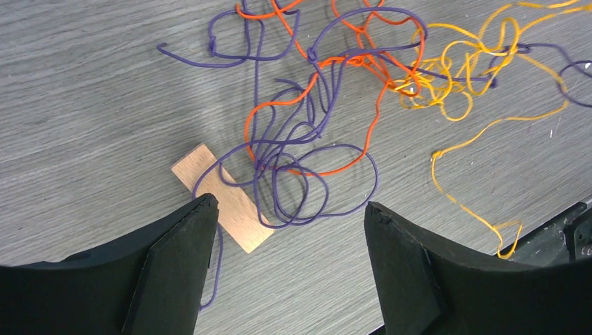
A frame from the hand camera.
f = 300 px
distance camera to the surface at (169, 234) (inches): 3.7
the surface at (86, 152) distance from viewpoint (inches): 6.7
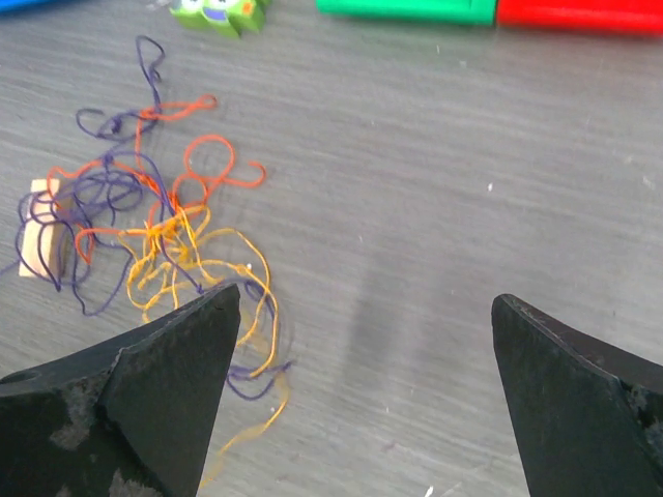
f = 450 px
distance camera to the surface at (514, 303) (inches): 5.0
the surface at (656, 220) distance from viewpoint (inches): 10.0
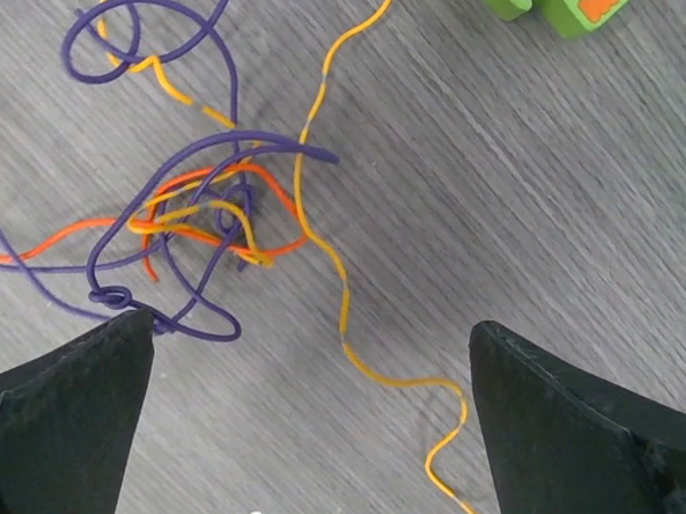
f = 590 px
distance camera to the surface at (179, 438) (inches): 7.8
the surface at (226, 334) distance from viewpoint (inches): 7.5
